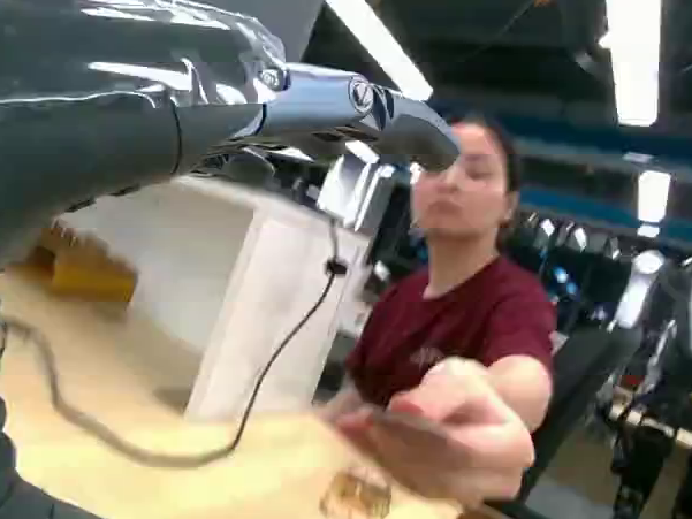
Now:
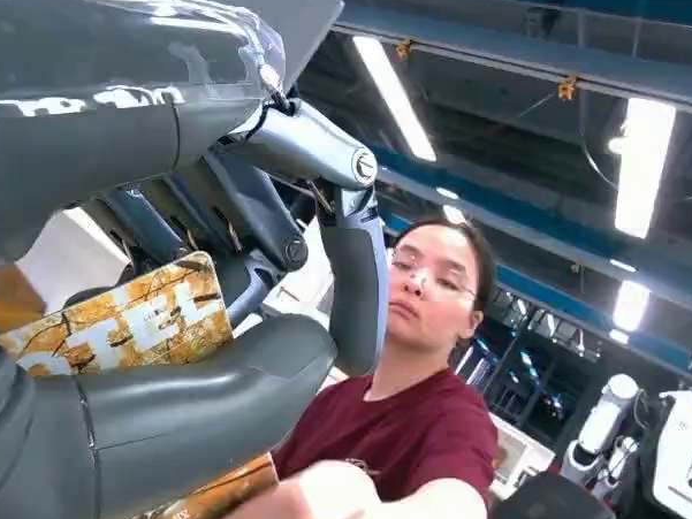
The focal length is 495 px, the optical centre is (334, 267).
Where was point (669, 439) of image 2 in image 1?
out of view
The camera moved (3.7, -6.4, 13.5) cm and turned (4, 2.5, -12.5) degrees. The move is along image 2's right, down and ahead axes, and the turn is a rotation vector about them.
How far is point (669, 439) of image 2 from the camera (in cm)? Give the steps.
In image 1: out of view, so can't triangulate
Depth ≈ 148.1 cm
